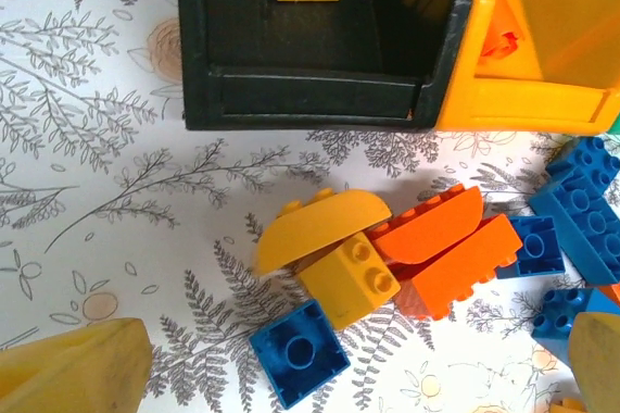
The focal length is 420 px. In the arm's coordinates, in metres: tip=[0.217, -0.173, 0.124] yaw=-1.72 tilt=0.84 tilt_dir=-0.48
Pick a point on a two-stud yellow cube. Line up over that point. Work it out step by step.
Two-stud yellow cube: at (353, 283)
Going straight down, the gripper lands at: (282, 331)
Gap right in the picture ≈ 0.027 m
Gap up in the picture ≈ 0.019 m
Picture right, in the arm's axes = (cos(yaw), sin(yaw)) = (cos(-1.72), sin(-1.72)) = (-0.149, -0.989)
Picture up, in the arm's axes = (-sin(yaw), cos(yaw)) = (0.989, -0.149)
Move = gap right · picture right + gap up · picture up = 0.027 · (-0.149, -0.989) + 0.019 · (0.989, -0.149) = (0.015, -0.030) m
Target = tip + move = (0.217, -0.173) + (0.015, -0.030) = (0.232, -0.203) m
Distance to move = √(0.015² + (-0.030)²) = 0.034 m
Lined up already (within 0.02 m)? 0.034 ≥ 0.02, so no
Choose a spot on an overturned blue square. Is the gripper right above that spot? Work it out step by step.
Overturned blue square: at (299, 352)
Going straight down, the gripper lands at: (282, 331)
Gap right in the picture ≈ 0.006 m
Gap up in the picture ≈ -0.008 m
Picture right, in the arm's axes = (cos(yaw), sin(yaw)) = (cos(-1.72), sin(-1.72)) = (-0.149, -0.989)
Picture up, in the arm's axes = (-sin(yaw), cos(yaw)) = (0.989, -0.149)
Move = gap right · picture right + gap up · picture up = 0.006 · (-0.149, -0.989) + (-0.008) · (0.989, -0.149) = (-0.009, -0.005) m
Target = tip + move = (0.217, -0.173) + (-0.009, -0.005) = (0.208, -0.178) m
Distance to move = √((-0.009)² + (-0.005)²) = 0.010 m
Lined up (within 0.02 m)? 0.010 < 0.02, so yes
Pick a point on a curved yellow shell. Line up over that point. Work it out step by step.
Curved yellow shell: at (315, 227)
Going straight down, the gripper lands at: (282, 331)
Gap right in the picture ≈ 0.009 m
Gap up in the picture ≈ 0.042 m
Picture right, in the arm's axes = (cos(yaw), sin(yaw)) = (cos(-1.72), sin(-1.72)) = (-0.149, -0.989)
Picture up, in the arm's axes = (-sin(yaw), cos(yaw)) = (0.989, -0.149)
Move = gap right · picture right + gap up · picture up = 0.009 · (-0.149, -0.989) + 0.042 · (0.989, -0.149) = (0.040, -0.015) m
Target = tip + move = (0.217, -0.173) + (0.040, -0.015) = (0.257, -0.188) m
Distance to move = √(0.040² + (-0.015)²) = 0.043 m
Lined up already (within 0.02 m)? 0.043 ≥ 0.02, so no
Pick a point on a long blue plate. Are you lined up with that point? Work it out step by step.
Long blue plate: at (585, 216)
Going straight down, the gripper lands at: (282, 331)
Gap right in the picture ≈ 0.171 m
Gap up in the picture ≈ 0.060 m
Picture right, in the arm's axes = (cos(yaw), sin(yaw)) = (cos(-1.72), sin(-1.72)) = (-0.149, -0.989)
Picture up, in the arm's axes = (-sin(yaw), cos(yaw)) = (0.989, -0.149)
Move = gap right · picture right + gap up · picture up = 0.171 · (-0.149, -0.989) + 0.060 · (0.989, -0.149) = (0.034, -0.178) m
Target = tip + move = (0.217, -0.173) + (0.034, -0.178) = (0.251, -0.351) m
Distance to move = √(0.034² + (-0.178)²) = 0.181 m
Lined up (within 0.02 m)? 0.181 ≥ 0.02, so no
